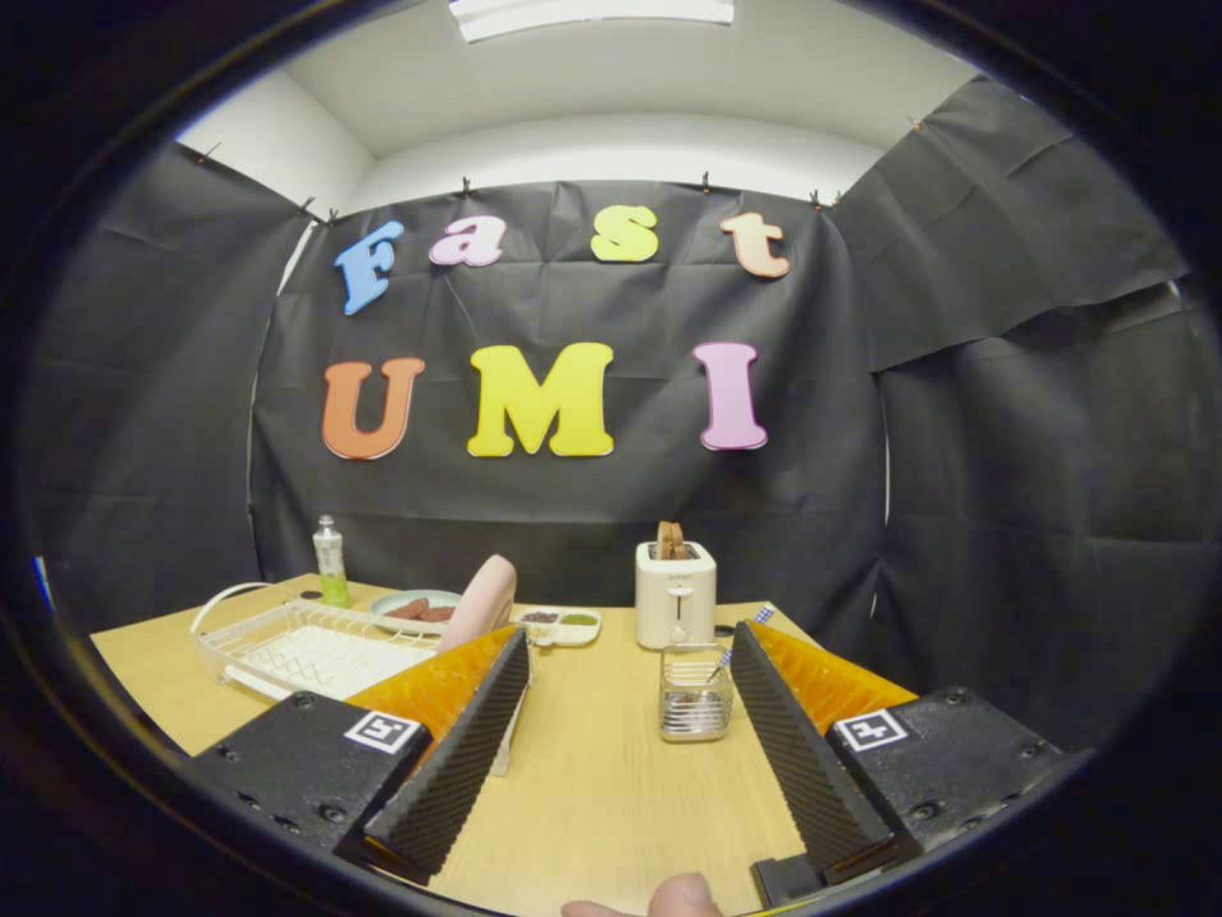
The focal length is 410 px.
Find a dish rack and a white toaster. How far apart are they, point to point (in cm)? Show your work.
Dish rack: at (320, 647), depth ≈ 40.5 cm
White toaster: at (676, 583), depth ≈ 58.6 cm
Offset across the image ≈ 53.3 cm
Depth offset = 58.6 - 40.5 = 18.1 cm
Total distance = sqrt(offset across the image^2 + depth offset^2) = sqrt(53.3^2 + 18.1^2) = 56.3 cm
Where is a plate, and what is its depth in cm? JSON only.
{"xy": [438, 596], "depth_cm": 75.3}
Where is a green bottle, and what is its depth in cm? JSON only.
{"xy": [331, 545], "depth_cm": 60.4}
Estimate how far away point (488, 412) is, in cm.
92.5
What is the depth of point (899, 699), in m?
0.073
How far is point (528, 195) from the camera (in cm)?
98.1
